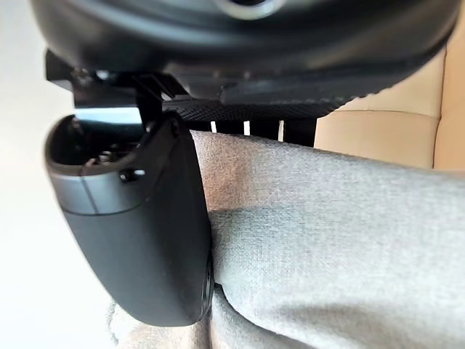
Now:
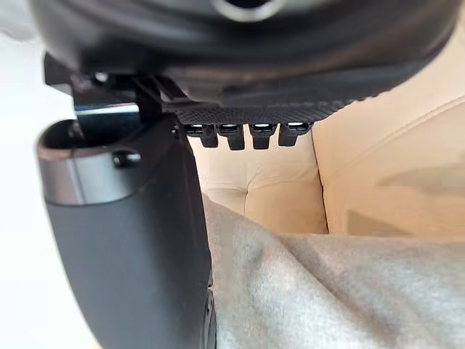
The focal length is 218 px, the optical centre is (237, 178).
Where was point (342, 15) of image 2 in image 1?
on the gripper
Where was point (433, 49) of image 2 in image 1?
on the gripper
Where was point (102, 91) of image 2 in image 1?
on the gripper
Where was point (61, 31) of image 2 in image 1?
on the gripper
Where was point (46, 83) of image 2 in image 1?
on the gripper
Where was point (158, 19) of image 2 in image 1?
on the gripper
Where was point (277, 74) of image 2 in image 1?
on the gripper
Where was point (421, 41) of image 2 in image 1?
on the gripper
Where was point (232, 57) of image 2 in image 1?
on the gripper
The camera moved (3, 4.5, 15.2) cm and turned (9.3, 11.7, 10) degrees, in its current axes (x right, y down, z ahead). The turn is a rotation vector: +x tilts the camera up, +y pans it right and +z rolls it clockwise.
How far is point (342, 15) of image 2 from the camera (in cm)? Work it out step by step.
Same point in image 1: it moves with the camera, so can't triangulate
Estimated depth ≈ 3.8 cm
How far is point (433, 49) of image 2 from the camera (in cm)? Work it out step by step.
Same point in image 1: it moves with the camera, so can't triangulate
Estimated depth ≈ 4.7 cm
